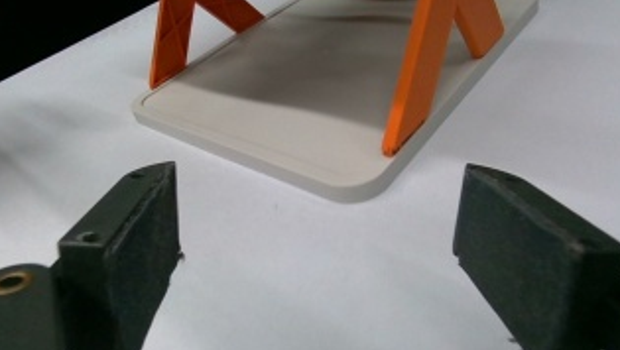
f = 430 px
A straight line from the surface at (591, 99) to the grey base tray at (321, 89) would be 15.7cm long.
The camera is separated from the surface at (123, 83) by 41.5cm.
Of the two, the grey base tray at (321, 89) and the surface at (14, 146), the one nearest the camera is the grey base tray at (321, 89).
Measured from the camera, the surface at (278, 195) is 23.7cm away.
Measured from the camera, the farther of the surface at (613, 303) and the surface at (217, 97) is the surface at (217, 97).
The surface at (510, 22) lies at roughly 31.1cm from the camera.
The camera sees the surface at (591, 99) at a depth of 24.5cm.
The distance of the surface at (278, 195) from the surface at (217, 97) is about 12.6cm.
